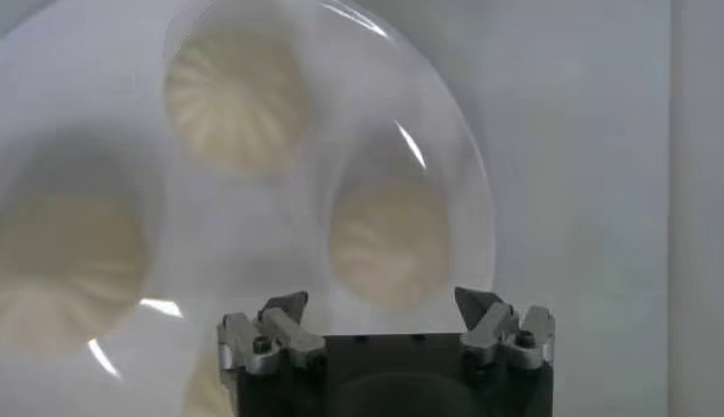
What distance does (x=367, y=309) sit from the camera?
0.906 feet

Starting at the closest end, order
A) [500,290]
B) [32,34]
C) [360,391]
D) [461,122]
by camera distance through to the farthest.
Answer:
[360,391], [32,34], [461,122], [500,290]

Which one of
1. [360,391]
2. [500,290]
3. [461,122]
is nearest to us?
[360,391]

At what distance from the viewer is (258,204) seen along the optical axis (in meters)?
0.258

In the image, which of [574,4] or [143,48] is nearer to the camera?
[143,48]

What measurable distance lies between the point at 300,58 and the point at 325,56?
0.64 inches

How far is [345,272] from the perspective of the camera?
0.273 metres

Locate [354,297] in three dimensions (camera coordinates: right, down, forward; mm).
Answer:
(-5, 61, 274)

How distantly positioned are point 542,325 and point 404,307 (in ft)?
0.416

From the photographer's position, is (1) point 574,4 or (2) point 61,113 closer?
(2) point 61,113

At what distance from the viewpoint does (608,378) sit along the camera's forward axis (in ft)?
1.091

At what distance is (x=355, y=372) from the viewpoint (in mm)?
145

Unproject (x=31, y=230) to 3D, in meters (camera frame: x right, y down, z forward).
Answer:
(-0.169, 0.011, 0.207)

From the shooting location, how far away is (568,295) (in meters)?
0.321

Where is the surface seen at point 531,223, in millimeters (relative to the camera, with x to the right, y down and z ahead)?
(133, 12, 312)

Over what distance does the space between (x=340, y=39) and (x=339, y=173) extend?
84 mm

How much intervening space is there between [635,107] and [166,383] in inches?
16.18

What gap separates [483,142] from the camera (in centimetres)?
30.1

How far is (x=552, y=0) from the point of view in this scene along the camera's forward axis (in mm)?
314

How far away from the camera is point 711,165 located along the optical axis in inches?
12.68

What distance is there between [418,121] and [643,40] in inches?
8.94

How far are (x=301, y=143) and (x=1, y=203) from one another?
0.163m

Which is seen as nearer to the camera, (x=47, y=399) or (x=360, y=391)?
(x=360, y=391)
